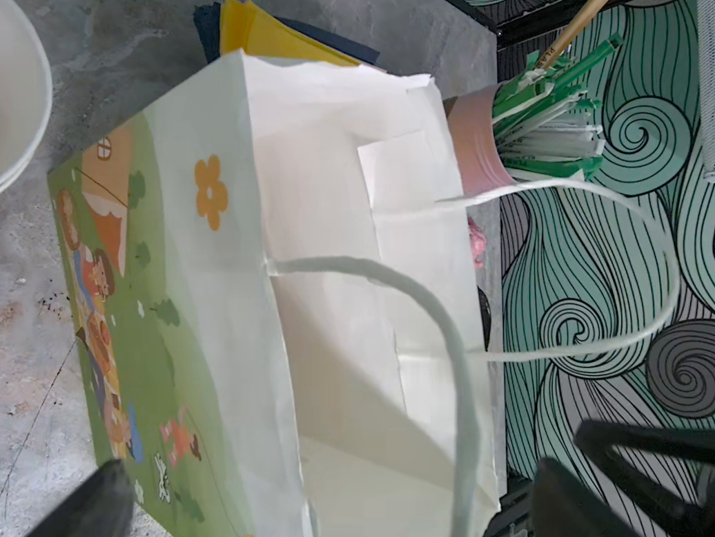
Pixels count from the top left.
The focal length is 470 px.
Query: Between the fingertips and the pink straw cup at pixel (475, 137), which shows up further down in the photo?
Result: the fingertips
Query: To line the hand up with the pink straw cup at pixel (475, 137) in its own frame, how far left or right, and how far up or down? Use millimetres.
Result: right 156, then down 65
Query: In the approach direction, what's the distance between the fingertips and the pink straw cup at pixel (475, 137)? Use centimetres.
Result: 40.4
